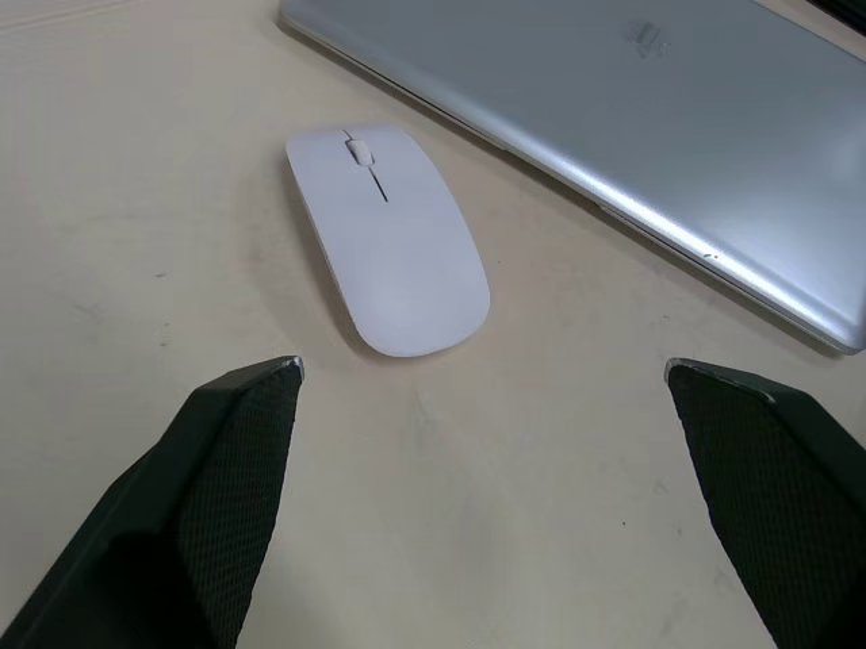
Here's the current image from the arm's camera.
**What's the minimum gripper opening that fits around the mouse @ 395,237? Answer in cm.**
5.3 cm

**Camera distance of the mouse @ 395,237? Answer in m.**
0.192 m

